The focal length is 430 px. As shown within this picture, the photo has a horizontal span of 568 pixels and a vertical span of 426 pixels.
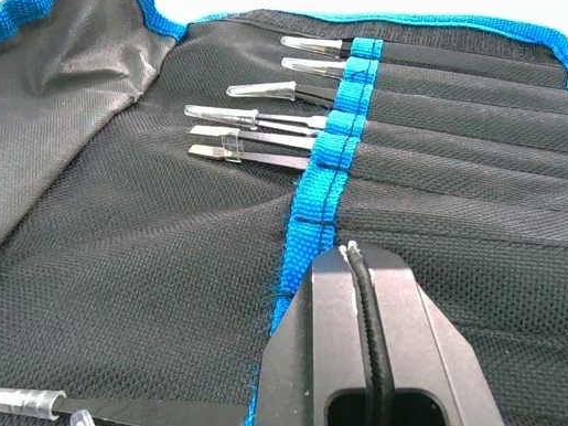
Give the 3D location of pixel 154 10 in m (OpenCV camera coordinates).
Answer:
(-0.055, -0.087, 0.191)

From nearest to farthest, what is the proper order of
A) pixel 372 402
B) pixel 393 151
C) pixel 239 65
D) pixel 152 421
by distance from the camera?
pixel 372 402, pixel 152 421, pixel 393 151, pixel 239 65

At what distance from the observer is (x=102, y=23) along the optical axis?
174mm

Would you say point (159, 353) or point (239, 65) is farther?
point (239, 65)

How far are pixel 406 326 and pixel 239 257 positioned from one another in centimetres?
5.6

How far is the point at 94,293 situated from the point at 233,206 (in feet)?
0.14

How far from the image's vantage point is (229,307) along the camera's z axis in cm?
10.2

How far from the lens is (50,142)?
0.454 feet

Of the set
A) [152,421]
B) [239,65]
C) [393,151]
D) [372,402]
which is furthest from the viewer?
[239,65]

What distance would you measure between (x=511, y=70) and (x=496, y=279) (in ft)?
0.38

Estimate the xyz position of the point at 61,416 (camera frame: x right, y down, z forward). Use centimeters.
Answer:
(-4.7, 4.3, 9.1)

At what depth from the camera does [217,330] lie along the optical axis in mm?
99

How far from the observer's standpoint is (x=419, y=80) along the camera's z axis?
166 mm

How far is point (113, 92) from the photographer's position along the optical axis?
0.513ft

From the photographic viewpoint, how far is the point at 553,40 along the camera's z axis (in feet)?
0.57

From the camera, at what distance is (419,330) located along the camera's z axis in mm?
60

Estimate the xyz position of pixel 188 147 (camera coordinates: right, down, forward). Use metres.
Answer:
(-0.030, -0.021, 0.141)

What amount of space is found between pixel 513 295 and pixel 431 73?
4.24 inches

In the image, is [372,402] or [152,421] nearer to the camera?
[372,402]

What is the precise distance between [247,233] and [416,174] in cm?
4.9

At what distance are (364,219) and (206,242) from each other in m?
0.04

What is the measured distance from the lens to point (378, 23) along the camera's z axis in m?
0.19

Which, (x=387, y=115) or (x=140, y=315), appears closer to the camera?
(x=140, y=315)
